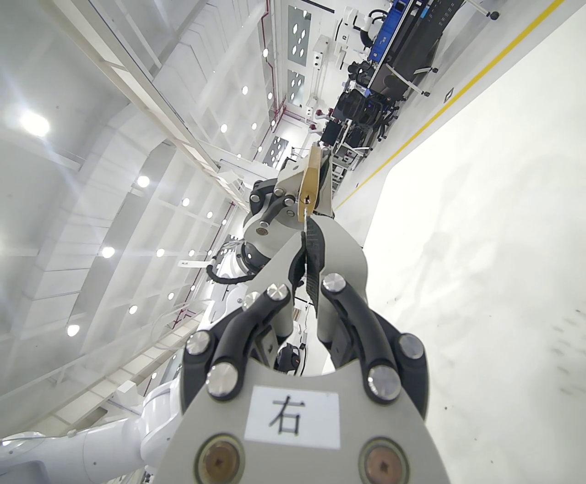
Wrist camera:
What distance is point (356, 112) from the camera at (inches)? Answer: Approximately 161.5 in.
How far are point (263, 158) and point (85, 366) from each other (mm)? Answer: My estimate is 6794 mm.
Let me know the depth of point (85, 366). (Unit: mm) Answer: Approximately 4012 mm.
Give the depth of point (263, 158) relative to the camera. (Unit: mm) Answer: Somewhere near 7039 mm.
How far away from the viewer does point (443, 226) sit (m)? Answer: 0.305 m or so.
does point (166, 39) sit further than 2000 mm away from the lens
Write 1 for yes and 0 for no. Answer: 1
